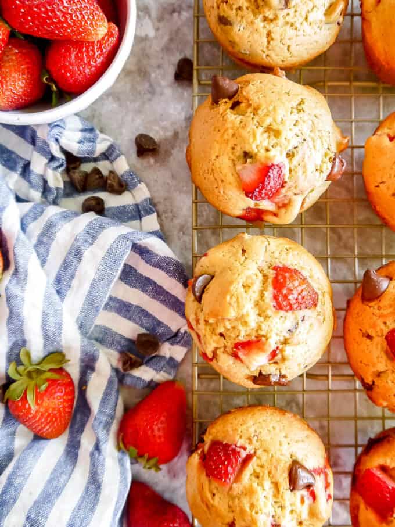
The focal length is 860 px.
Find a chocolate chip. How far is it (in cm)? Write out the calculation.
Pixel: (270, 380)
Opposite edges: (252, 379), (288, 381)
Span in the image = √((288 − 252)² + (381 − 379)²) = 36 px
Physical span ≈ 1.6 cm
Distance from the camera = focal length × physical span ÷ span in the image = 860 × 1.6 ÷ 36 = 38.2 cm
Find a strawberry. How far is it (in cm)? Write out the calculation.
Pixel: (41, 394)
Opposite edges: (25, 348), (50, 438)
Span in the image = √((50 − 25)² + (438 − 348)²) = 93 px
Physical span ≈ 4.6 cm
Distance from the camera = focal length × physical span ÷ span in the image = 860 × 4.6 ÷ 93 = 42.5 cm
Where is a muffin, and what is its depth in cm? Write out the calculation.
Pixel: (264, 147)
Opposite edges: (190, 136), (343, 161)
Span in the image = √((343 − 190)² + (161 − 136)²) = 155 px
Physical span ≈ 6.8 cm
Distance from the camera = focal length × physical span ÷ span in the image = 860 × 6.8 ÷ 155 = 37.7 cm
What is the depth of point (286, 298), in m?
0.368
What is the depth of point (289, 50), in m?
0.390
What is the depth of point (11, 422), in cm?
42.7
